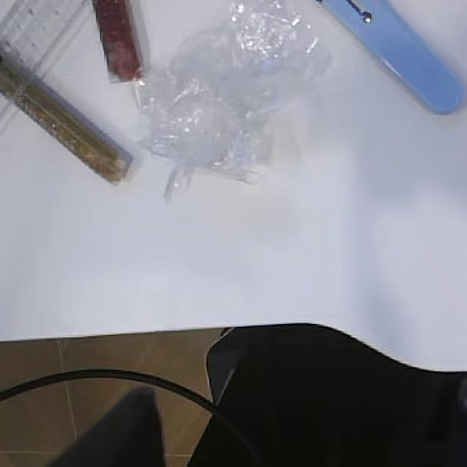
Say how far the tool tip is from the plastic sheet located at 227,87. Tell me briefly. The fingertips are 0.205 metres from the plastic sheet located at 227,87.
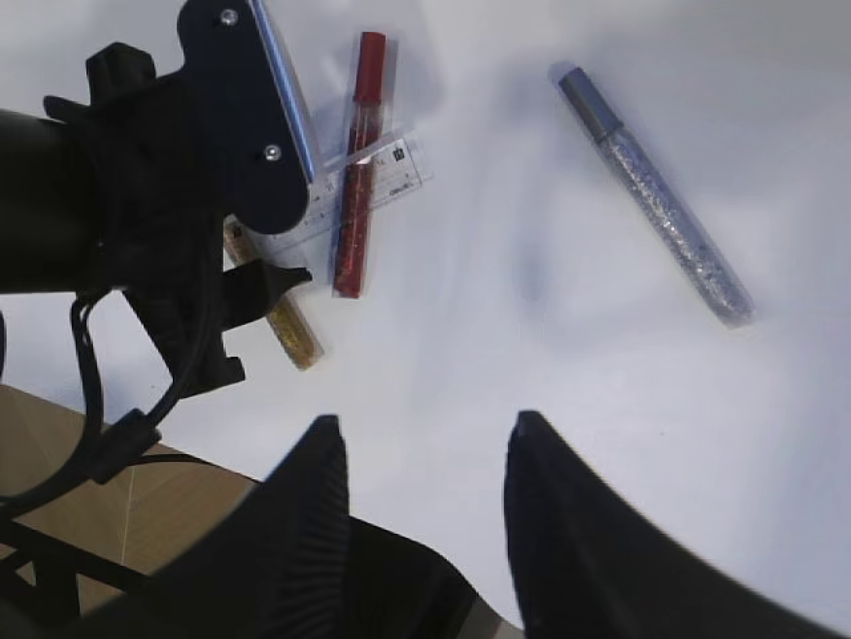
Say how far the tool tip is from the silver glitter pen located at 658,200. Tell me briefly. The fingertips are 0.197 metres from the silver glitter pen located at 658,200.
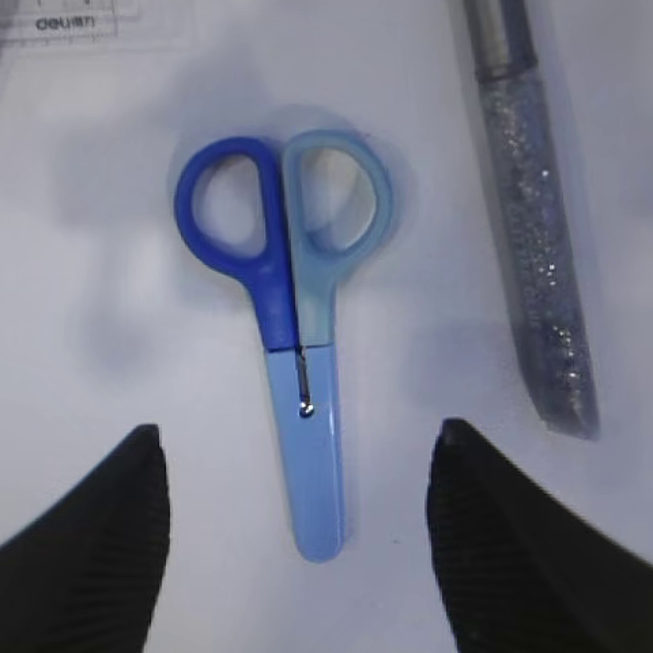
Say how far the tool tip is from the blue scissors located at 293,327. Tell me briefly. The fingertips are 0.055 metres from the blue scissors located at 293,327.
